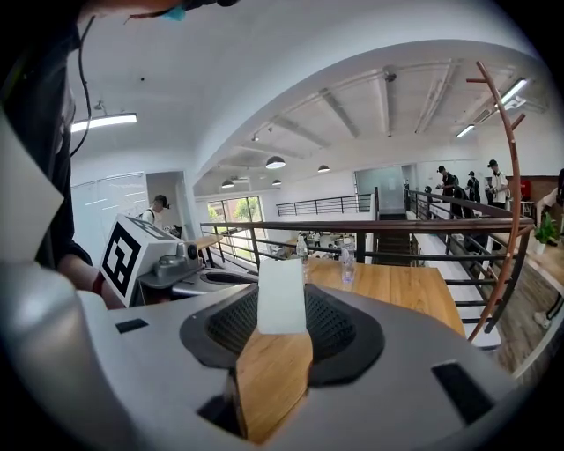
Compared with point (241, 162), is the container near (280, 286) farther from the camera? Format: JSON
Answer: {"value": false}
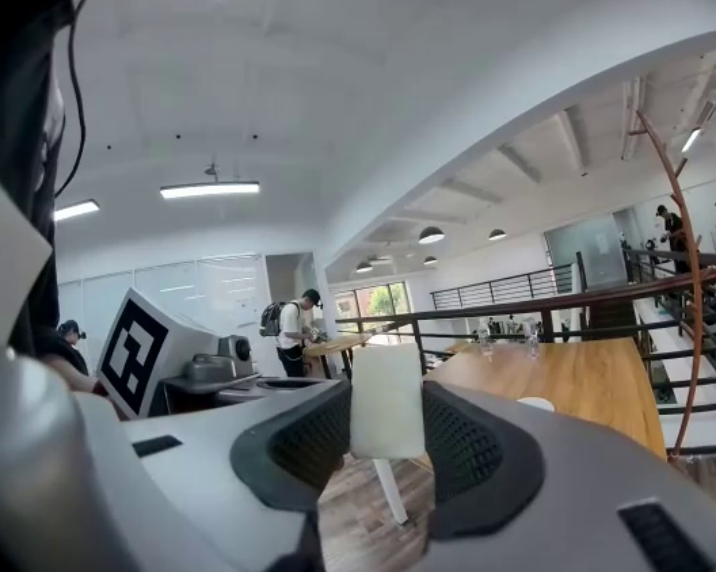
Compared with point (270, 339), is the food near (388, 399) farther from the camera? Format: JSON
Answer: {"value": false}
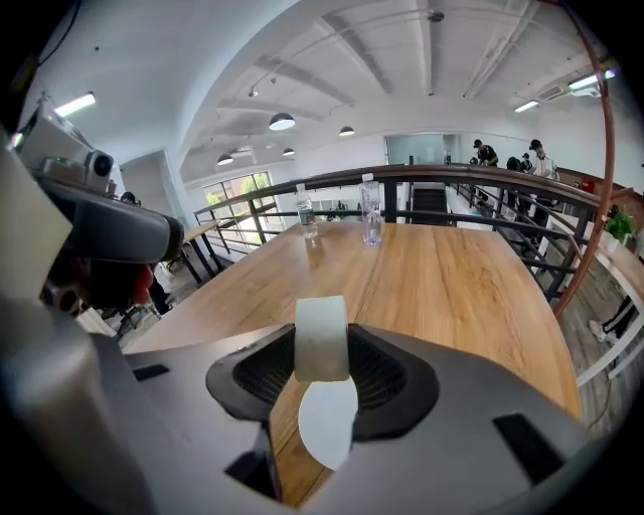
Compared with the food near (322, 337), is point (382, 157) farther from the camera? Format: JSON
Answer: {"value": true}
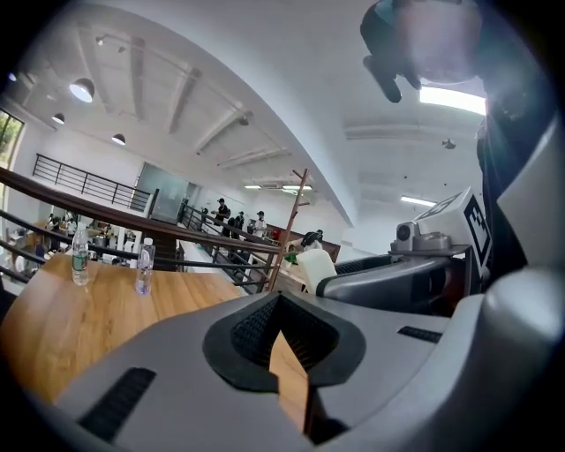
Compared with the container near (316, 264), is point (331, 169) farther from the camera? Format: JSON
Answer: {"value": true}
